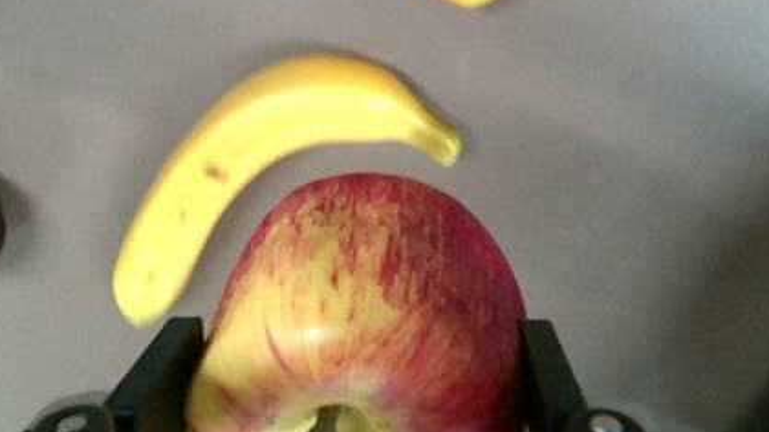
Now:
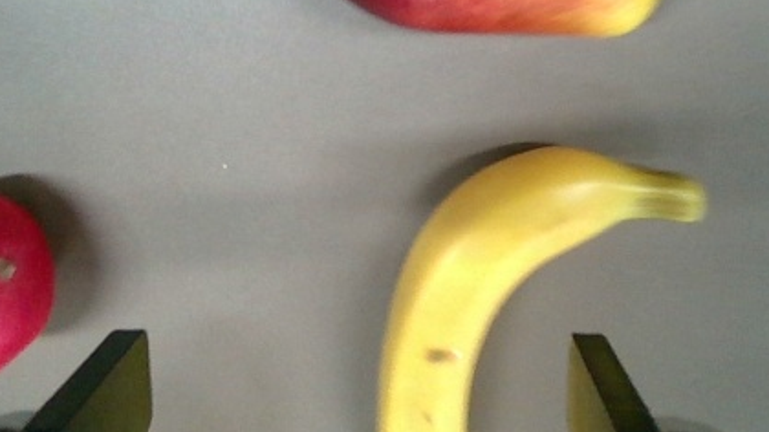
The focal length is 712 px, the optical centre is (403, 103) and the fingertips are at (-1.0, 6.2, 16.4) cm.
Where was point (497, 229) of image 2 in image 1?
[305, 99]
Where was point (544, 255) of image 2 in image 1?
[330, 136]
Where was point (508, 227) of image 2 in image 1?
[313, 102]
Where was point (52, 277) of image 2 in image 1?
out of view
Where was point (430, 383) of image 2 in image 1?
[198, 190]
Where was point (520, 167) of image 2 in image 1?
[345, 64]
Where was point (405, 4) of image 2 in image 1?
out of view
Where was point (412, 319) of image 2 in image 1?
[208, 137]
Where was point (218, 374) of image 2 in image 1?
[21, 115]
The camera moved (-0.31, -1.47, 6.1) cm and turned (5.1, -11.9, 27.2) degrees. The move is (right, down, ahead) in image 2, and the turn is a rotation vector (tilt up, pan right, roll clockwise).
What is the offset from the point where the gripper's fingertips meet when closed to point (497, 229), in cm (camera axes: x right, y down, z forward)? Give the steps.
Match in image 1: (305, 99)
Lens distortion: small
Without the rotation = (305, 99) rotated by (-5.1, 11.9, -27.2) degrees = (472, 171)
Parallax in y = 171 - 229 = -58 px
Pixels from centre = 171 - 103 = 68 px
Depth = (focal length · move down - pixels from centre · move ahead) / parallax = (712 · (-1.47) - 68 · 6.1) / (-58) = (-1046.64 - 414.8) / (-58) = -1461.44 / (-58) = 25.2 cm
Right of the camera = (x - centre x) · depth / focal length = (497 - 403) · 25.2 / 712 = 3.3 cm
Down from the camera = (y - centre y) · depth / focal length = (229 - 103) · 25.2 / 712 = 4.5 cm
Offset = (right, down, depth) - fingertips = (3.3, 4.5, 25.2) - (-1.0, 6.2, 16.4) = (4.3, -1.7, 8.8) cm
Is that point where the fingertips would close? no
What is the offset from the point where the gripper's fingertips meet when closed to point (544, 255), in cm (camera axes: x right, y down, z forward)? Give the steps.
Match in image 1: (330, 136)
Lens distortion: small
Without the rotation = (330, 136) rotated by (-5.1, 11.9, -27.2) degrees = (511, 193)
Parallax in y = 193 - 255 = -62 px
Pixels from centre = 193 - 103 = 90 px
Depth = (focal length · move down - pixels from centre · move ahead) / parallax = (712 · (-1.47) - 90 · 6.1) / (-62) = (-1046.64 - 549) / (-62) = -1595.64 / (-62) = 25.7 cm
Right of the camera = (x - centre x) · depth / focal length = (544 - 403) · 25.7 / 712 = 5.1 cm
Down from the camera = (y - centre y) · depth / focal length = (255 - 103) · 25.7 / 712 = 5.5 cm
Offset = (right, down, depth) - fingertips = (5.1, 5.5, 25.7) - (-1.0, 6.2, 16.4) = (6.1, -0.7, 9.3) cm
Is that point where the fingertips would close? no
